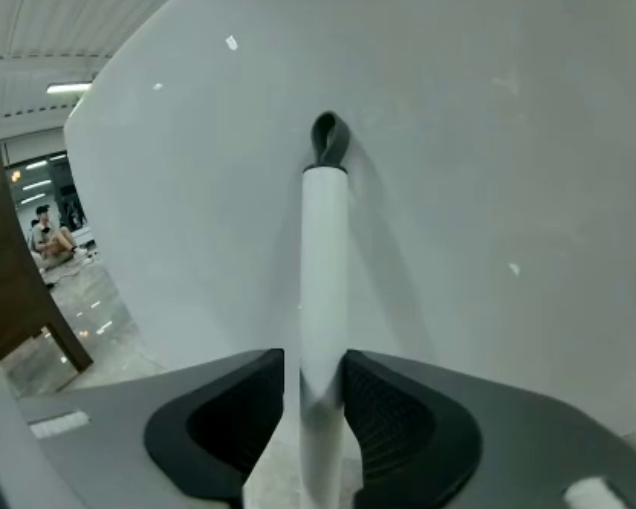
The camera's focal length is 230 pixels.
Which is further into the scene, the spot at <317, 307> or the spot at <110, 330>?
spot at <110, 330>
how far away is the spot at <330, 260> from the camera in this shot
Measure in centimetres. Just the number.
10
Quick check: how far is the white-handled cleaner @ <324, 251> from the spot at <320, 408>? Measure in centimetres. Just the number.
8
